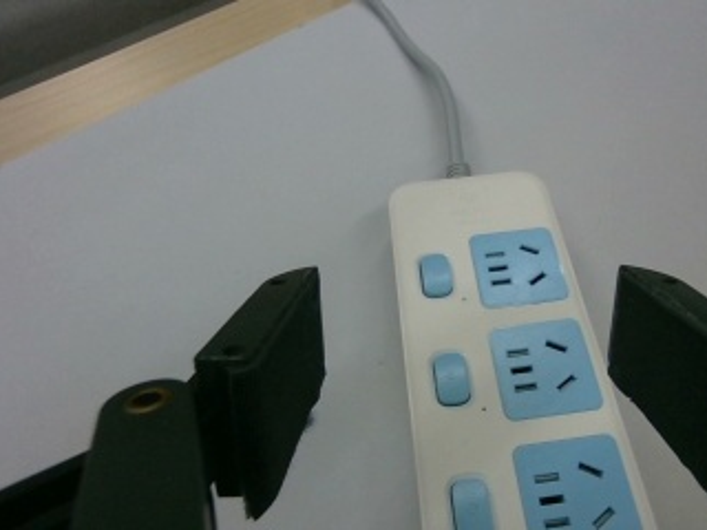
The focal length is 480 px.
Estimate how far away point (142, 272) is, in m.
0.23
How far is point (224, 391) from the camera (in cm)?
6.8
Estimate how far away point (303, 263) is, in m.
0.23
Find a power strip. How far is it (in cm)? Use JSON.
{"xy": [522, 451], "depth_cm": 15.5}
